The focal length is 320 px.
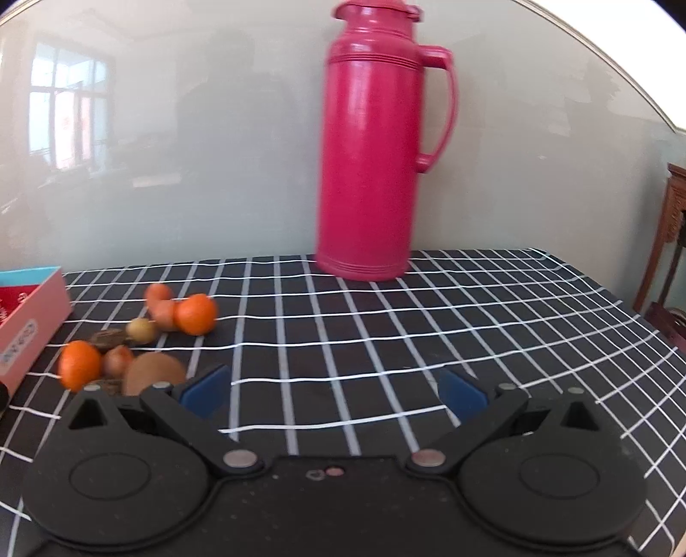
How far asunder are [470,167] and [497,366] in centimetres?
37.4

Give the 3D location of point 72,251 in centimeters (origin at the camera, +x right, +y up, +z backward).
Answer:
(-45.1, 7.0, -40.6)

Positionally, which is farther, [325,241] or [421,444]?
[325,241]

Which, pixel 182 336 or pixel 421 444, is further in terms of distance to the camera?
pixel 182 336

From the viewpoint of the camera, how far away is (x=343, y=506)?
0.044 meters

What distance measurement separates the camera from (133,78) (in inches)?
12.53

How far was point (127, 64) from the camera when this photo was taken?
30.3 cm

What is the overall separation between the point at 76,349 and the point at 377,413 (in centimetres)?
23.5

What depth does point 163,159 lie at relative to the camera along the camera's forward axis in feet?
1.280

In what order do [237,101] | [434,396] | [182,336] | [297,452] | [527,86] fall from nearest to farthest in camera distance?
[297,452] < [434,396] < [182,336] < [237,101] < [527,86]

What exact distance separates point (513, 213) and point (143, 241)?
0.666 metres

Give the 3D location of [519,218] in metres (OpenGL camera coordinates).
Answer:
(0.369, 0.148, -0.554)

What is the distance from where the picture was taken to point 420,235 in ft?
1.735

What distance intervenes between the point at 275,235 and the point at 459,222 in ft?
1.055

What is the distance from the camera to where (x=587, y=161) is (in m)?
0.527

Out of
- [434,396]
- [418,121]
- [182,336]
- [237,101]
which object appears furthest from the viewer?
[237,101]

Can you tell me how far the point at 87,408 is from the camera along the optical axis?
6.4 centimetres

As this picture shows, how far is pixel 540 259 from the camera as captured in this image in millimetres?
523

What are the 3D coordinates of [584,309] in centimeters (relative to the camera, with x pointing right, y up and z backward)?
(35.7, -2.6, -35.7)

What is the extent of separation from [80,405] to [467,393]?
12.0 cm

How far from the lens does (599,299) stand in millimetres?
386

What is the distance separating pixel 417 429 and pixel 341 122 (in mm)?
328

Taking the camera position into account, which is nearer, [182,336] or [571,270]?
[182,336]
